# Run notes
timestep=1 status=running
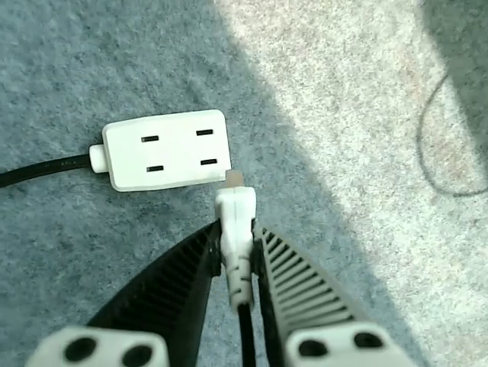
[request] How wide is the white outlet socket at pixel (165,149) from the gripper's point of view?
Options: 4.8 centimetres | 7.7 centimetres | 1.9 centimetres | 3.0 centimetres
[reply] 3.0 centimetres
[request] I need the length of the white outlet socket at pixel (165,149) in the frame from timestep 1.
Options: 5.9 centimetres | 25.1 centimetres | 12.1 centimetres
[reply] 5.9 centimetres
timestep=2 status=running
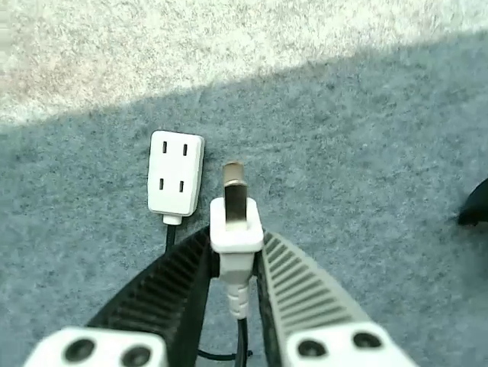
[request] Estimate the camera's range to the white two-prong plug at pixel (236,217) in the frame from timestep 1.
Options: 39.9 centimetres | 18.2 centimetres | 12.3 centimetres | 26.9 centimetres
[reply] 12.3 centimetres
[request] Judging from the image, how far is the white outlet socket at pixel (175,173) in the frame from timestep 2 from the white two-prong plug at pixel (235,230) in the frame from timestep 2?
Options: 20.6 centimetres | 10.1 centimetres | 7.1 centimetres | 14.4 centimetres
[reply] 10.1 centimetres
